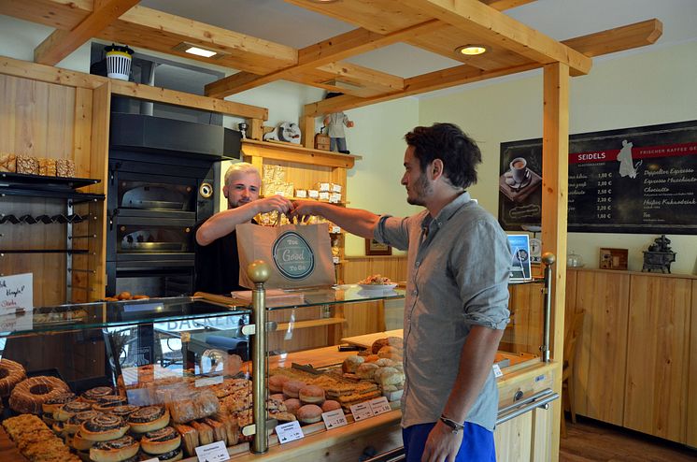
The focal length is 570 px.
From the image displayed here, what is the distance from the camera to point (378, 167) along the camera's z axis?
6.04m

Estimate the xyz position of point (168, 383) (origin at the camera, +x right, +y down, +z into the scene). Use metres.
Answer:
(-0.51, 0.44, 1.62)

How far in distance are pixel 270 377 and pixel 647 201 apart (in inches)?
152

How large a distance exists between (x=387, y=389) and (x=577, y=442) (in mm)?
2933

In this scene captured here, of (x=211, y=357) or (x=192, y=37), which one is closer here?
(x=211, y=357)

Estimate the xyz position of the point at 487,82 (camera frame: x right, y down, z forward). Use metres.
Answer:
(1.39, -1.49, 5.68)

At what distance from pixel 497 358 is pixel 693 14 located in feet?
9.60

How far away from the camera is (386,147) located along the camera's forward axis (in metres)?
6.11

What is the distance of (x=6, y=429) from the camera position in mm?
1479

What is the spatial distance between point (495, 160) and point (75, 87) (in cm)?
383

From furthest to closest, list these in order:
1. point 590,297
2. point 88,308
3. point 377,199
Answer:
point 377,199
point 590,297
point 88,308

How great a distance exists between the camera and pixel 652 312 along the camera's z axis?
4309 mm

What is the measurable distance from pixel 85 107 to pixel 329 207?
2.43 meters

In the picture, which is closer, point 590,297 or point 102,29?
point 102,29

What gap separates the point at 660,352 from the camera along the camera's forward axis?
14.0 feet

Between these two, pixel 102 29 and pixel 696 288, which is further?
pixel 696 288

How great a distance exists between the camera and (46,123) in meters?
3.69

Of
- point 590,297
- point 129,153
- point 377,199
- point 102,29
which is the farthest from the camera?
point 377,199

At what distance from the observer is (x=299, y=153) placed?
513 cm

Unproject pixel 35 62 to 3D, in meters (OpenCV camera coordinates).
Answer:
(-2.04, -1.10, 3.68)

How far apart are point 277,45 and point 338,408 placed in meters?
2.50

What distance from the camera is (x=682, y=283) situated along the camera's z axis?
13.6 feet

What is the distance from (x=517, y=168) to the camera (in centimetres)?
552
